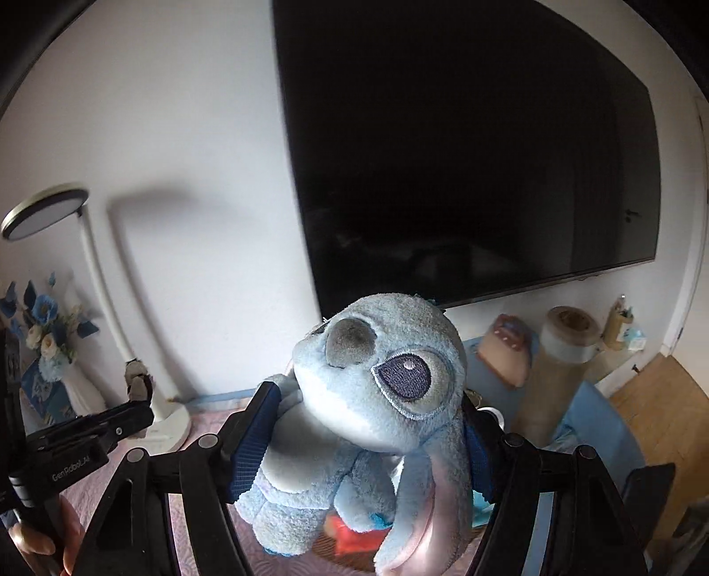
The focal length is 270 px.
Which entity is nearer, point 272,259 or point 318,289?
point 318,289

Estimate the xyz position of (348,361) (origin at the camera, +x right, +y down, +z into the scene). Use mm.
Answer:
(-3, 17, 93)

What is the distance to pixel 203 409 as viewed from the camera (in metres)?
0.45

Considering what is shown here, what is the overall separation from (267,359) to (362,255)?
0.28 meters

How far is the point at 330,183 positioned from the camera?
0.27 m

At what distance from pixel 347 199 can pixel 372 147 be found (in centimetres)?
6.7

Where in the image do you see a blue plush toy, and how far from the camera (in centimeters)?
[381,381], 8.8 centimeters

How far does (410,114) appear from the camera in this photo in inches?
9.72

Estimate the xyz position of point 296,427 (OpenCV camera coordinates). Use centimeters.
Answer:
(-2.4, 4.7, 10.2)

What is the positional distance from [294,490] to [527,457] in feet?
0.28

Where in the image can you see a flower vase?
(49, 337)

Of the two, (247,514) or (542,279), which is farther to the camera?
(542,279)

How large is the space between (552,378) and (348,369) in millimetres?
268

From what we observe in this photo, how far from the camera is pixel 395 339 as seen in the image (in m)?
0.09

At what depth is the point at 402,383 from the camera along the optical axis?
8.7 cm

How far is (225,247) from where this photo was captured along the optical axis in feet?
1.24

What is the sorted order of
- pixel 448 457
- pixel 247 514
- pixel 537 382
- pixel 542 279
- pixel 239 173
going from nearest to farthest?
pixel 448 457 → pixel 247 514 → pixel 537 382 → pixel 239 173 → pixel 542 279

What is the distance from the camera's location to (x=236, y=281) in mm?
406

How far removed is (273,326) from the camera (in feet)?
1.50
